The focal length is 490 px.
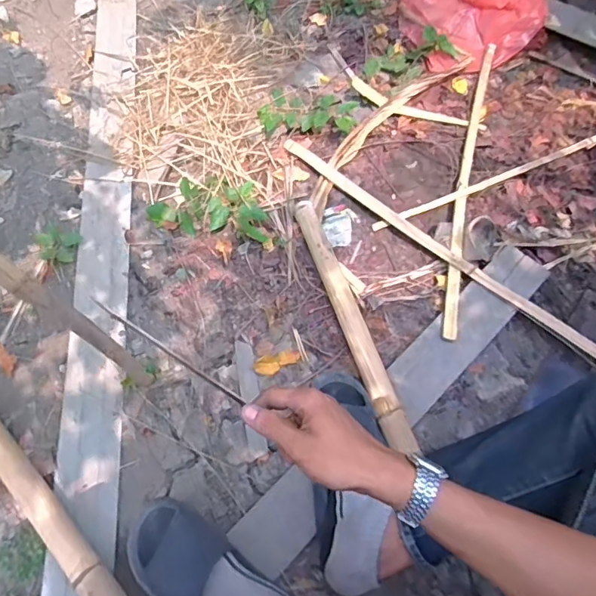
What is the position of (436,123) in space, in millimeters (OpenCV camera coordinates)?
(336, -430, 1192)

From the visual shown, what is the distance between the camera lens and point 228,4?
1309 mm

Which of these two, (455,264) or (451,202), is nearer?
(455,264)

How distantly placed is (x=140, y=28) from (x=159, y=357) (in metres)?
0.93

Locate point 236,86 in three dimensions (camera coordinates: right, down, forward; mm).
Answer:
(-153, -529, 1155)

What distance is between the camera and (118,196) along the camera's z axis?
105.9cm

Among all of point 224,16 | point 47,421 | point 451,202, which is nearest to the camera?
point 47,421

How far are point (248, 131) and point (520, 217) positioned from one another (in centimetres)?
63.4

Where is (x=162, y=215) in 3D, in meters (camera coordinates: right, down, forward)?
(-0.306, -0.186, 1.051)

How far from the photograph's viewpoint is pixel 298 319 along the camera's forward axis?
98.6cm

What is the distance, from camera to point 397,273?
103.1 centimetres

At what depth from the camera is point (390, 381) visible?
0.88 meters

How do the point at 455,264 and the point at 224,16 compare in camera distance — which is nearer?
the point at 455,264

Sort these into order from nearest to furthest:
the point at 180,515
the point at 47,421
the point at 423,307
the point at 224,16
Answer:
the point at 180,515 < the point at 47,421 < the point at 423,307 < the point at 224,16

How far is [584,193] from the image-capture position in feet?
3.65

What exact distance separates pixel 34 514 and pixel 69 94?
94.8 cm

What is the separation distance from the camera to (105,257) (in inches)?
39.26

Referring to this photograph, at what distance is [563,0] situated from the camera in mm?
1319

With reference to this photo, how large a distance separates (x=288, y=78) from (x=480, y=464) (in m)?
0.98

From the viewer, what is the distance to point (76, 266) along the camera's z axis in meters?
0.97

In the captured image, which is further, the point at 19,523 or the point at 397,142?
the point at 397,142

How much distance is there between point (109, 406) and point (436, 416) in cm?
57.8

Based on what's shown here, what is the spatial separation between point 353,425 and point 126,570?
525 millimetres
